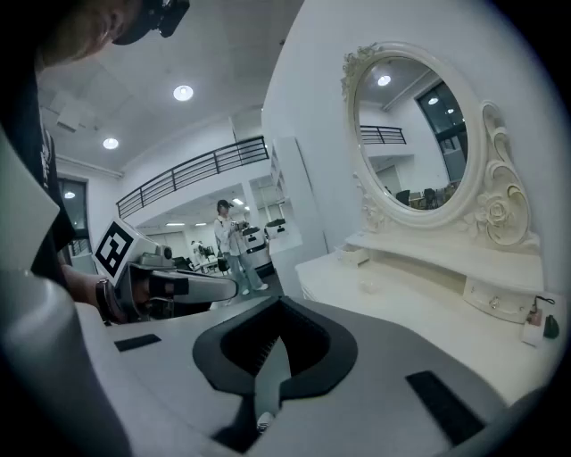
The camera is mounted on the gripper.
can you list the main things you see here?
gripper, dressing table, oval mirror, people, black-and-white marker, railing, ceiling lights
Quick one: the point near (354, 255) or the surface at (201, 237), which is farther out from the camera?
the surface at (201, 237)
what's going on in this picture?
a fisheye view from a gripper shows a white vanity table with an oval mirror beside it, with people around in a bright room with a railed upper level.
